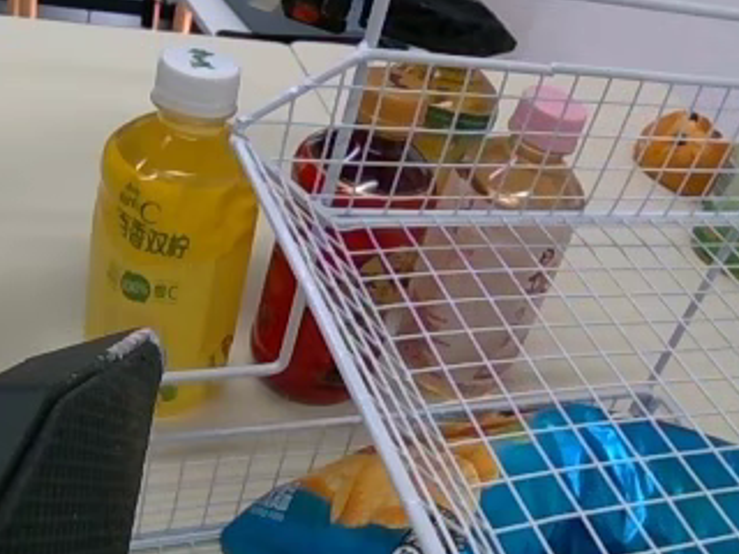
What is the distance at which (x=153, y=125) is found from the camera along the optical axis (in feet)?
1.074

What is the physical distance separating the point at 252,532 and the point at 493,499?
0.099 meters

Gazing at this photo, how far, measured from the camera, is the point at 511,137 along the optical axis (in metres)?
0.370

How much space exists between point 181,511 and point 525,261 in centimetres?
17.2

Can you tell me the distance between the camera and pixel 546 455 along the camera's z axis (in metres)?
0.270

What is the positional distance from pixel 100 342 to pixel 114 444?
0.011 metres

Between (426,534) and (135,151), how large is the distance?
0.720ft

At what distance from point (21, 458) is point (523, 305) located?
347mm

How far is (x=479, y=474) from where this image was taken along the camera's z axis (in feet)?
0.875

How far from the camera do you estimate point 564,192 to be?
384 millimetres

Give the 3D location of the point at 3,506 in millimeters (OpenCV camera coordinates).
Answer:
(-26, 16, 64)

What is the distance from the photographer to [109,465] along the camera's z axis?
8.4 cm

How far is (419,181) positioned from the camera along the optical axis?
362 millimetres

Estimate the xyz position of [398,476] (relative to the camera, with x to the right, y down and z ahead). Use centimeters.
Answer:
(0.5, 3.4, 15.6)

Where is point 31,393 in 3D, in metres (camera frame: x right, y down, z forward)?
(-0.028, 0.010, 0.075)

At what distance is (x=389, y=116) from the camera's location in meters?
0.340

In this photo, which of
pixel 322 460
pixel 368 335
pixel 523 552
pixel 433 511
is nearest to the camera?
pixel 433 511

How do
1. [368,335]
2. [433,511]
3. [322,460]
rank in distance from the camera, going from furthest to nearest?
[322,460]
[368,335]
[433,511]

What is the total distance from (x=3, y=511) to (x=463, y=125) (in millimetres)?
317

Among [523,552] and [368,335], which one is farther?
[523,552]

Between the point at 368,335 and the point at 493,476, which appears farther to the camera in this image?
the point at 493,476

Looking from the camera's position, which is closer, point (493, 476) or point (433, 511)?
point (433, 511)

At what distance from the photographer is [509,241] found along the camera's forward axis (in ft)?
1.218
